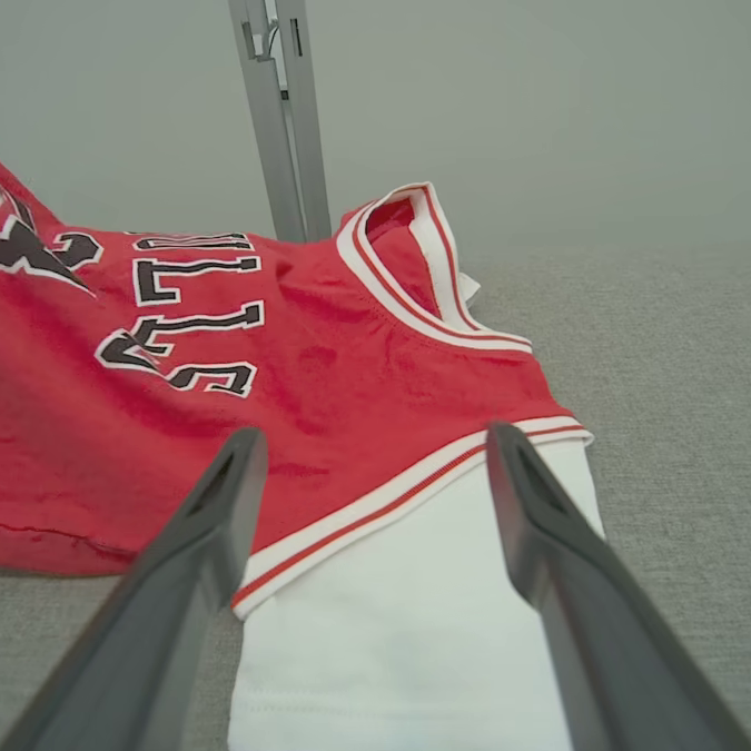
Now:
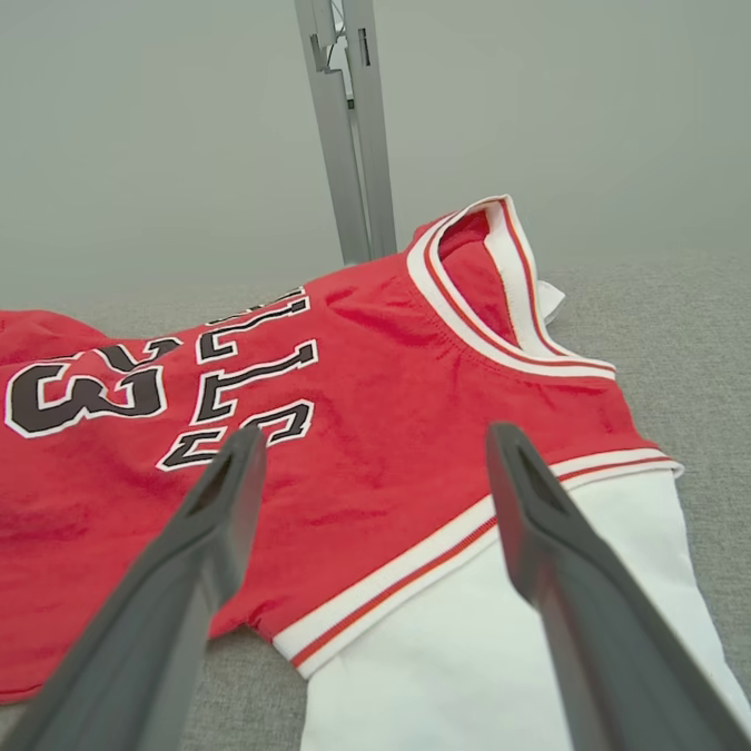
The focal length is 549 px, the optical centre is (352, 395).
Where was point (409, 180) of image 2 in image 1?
[343, 172]
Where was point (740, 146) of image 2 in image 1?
[653, 149]
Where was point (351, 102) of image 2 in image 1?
[284, 93]
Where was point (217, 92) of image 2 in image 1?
[148, 76]
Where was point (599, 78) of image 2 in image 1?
[522, 79]
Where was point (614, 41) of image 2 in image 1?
[536, 44]
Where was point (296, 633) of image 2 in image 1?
hidden
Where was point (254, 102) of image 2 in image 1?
[186, 88]
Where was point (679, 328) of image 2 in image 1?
[575, 316]
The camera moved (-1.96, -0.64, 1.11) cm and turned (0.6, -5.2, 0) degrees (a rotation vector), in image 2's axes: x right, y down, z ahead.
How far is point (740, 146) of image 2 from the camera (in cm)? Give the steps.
In image 1: (653, 149)
Lens distortion: too large to triangulate
Estimated depth ≈ 57.6 cm
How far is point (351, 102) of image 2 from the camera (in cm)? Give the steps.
In image 1: (284, 93)
Lens distortion: small
Without the rotation = (284, 93) rotated by (-0.6, 5.2, 0) degrees = (334, 103)
Parallax in x = 334 - 351 = -17 px
Pixels from centre = 334 - 352 = -18 px
Depth = (focal length * move right - pixels from centre * move ahead) / parallax = (549 * (-1.96) - (-18) * 1.11) / (-17) = (-1076.04 - (-19.98)) / (-17) = -1056.06 / (-17) = 62.1 cm
